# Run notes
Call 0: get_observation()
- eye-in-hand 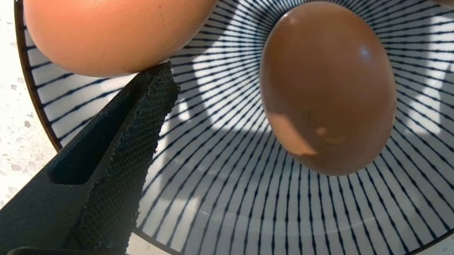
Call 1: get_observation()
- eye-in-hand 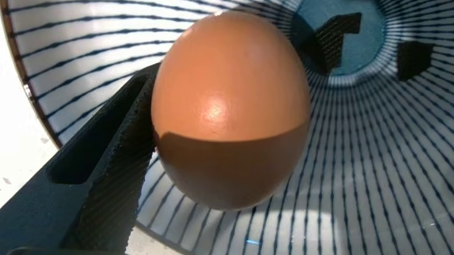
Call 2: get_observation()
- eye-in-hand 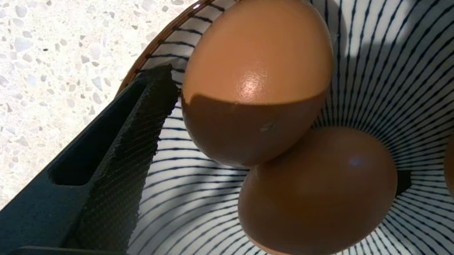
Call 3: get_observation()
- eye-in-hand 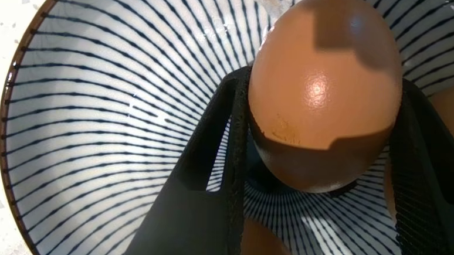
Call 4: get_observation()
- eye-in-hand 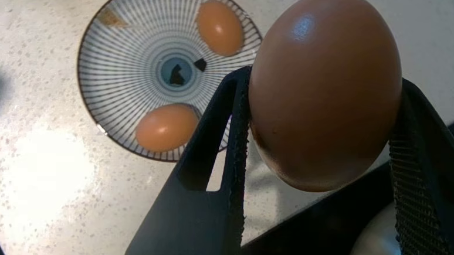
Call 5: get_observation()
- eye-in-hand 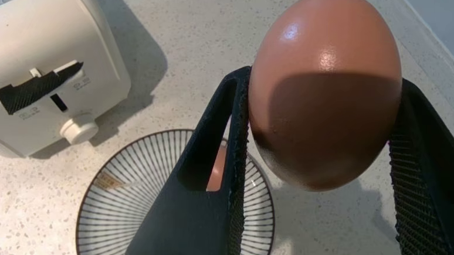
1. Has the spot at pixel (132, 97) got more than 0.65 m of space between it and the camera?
no
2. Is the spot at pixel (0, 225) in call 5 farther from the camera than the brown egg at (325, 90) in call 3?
yes
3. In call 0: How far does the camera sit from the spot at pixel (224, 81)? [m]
0.150 m
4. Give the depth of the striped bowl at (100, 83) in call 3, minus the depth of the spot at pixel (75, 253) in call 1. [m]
0.070 m
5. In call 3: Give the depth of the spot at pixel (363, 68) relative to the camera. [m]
0.091 m
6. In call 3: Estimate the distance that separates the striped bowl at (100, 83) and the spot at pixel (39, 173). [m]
0.036 m
